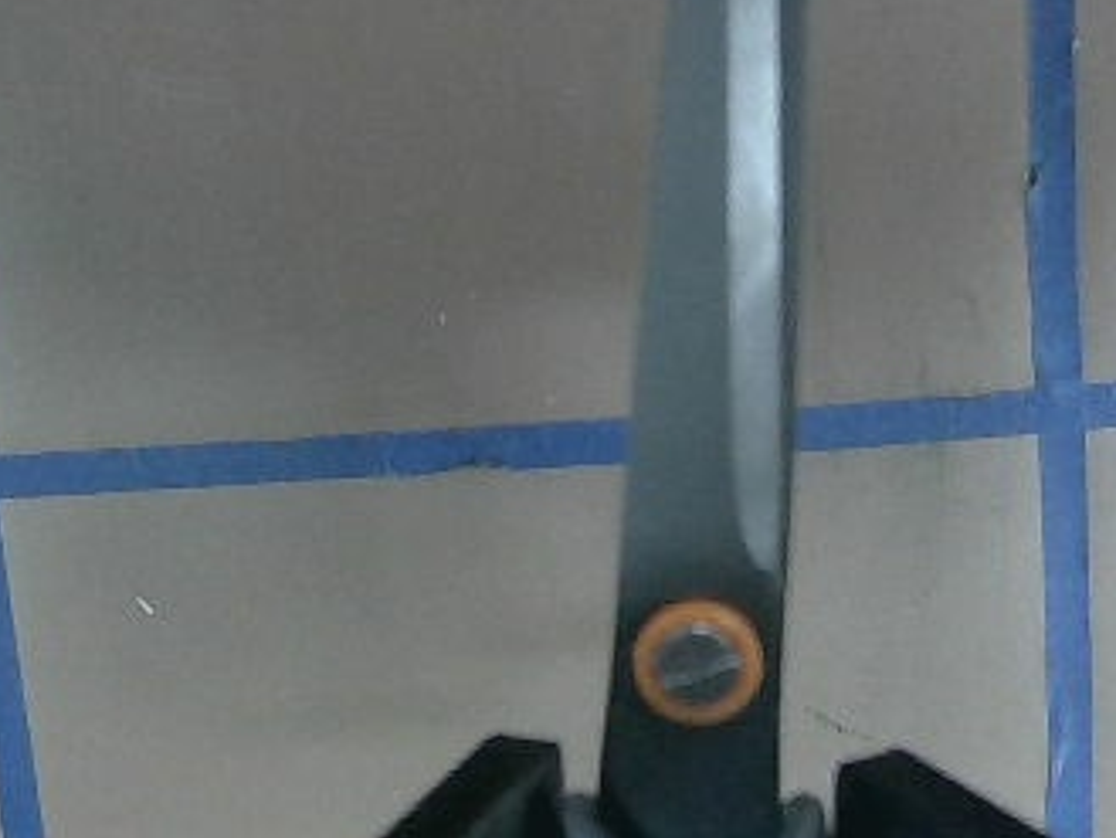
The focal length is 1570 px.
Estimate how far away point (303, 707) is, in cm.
34.0
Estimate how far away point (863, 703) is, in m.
0.34
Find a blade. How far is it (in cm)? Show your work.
Position in the image: (686, 788)
Edges: (650, 246), (792, 251)
Apparent span = sqrt((792 - 650)**2 + (251 - 246)**2) = 142 px
True span ~ 1.3 cm
Distance from the camera = focal length * true span / apparent span = 1570 * 1.3 / 142 = 14.4 cm
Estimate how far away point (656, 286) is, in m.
0.14
